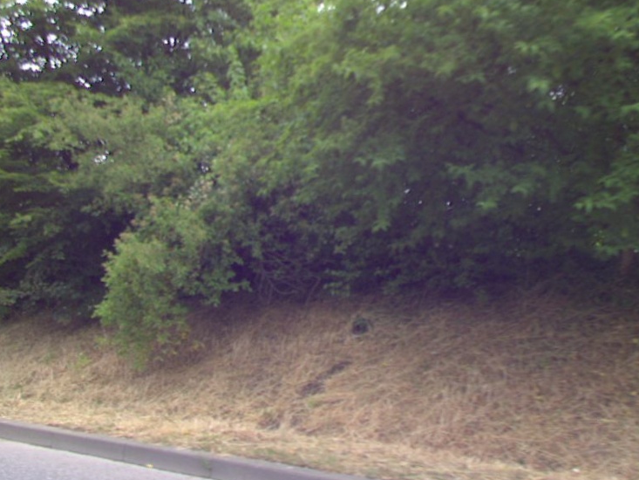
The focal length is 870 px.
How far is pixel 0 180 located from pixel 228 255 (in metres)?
3.75

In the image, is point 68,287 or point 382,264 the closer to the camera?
point 382,264

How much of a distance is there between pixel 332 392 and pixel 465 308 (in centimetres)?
167

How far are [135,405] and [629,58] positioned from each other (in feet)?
19.4

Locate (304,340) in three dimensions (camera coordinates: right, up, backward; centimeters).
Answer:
(-17, -106, -933)

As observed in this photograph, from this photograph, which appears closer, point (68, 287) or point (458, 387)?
point (458, 387)

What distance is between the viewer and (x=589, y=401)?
6.85 meters

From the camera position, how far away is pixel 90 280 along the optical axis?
1226 centimetres

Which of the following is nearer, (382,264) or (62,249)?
(382,264)

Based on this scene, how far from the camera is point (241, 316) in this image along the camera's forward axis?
1060 centimetres

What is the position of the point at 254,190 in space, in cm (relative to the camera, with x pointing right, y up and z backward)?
(-71, 52, -954)

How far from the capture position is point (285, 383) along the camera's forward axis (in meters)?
8.69

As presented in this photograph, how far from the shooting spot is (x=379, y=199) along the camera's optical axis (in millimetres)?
7275

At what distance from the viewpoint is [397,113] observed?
661cm

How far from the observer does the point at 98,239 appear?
41.8ft

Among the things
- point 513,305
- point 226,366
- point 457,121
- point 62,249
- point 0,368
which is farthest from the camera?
point 62,249

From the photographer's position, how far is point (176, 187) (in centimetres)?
1005

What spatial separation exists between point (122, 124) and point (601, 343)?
18.1 ft

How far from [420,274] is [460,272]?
18.9 inches

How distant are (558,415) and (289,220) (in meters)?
3.75

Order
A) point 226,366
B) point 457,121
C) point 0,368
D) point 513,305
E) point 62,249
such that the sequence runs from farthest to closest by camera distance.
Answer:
point 62,249
point 0,368
point 226,366
point 513,305
point 457,121

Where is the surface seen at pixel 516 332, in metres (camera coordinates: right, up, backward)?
(1.82, -0.83, -8.14)

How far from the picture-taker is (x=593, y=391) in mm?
6963
